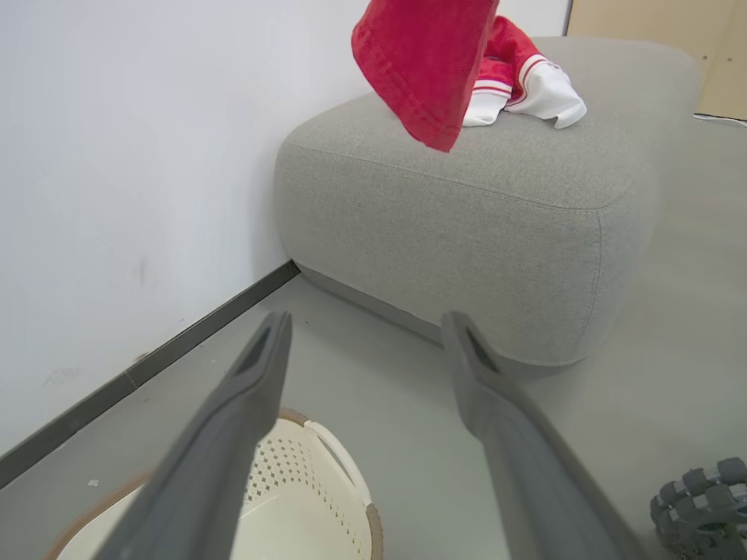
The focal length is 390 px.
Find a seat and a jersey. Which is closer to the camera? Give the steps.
Seat: pixel (468, 203), depth ≈ 43.5 cm
Jersey: pixel (523, 78), depth ≈ 48.3 cm
Depths: 43.5 < 48.3
Closer to the camera: seat
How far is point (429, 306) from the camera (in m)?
0.538
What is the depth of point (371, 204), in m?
0.517
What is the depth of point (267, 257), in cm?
75.6
